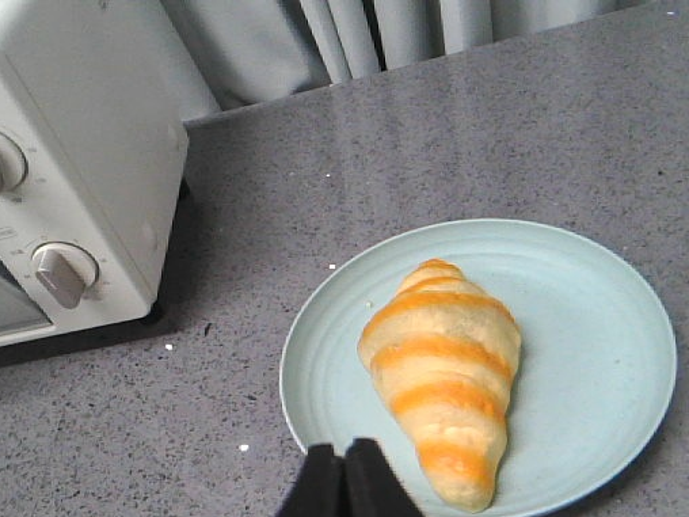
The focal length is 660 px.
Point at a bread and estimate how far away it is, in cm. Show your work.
Pixel: (440, 349)
Edge pixels: (396, 419), (520, 346)
Size in pixels = √((520 - 396)² + (419 - 346)²) = 144 px
Physical size ≈ 7.4 cm
Distance from the camera = focal length × physical size / size in pixels = 660 × 7.4 / 144 = 33.9 cm
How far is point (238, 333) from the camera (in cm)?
43.1
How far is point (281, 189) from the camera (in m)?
0.54
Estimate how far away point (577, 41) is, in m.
0.59
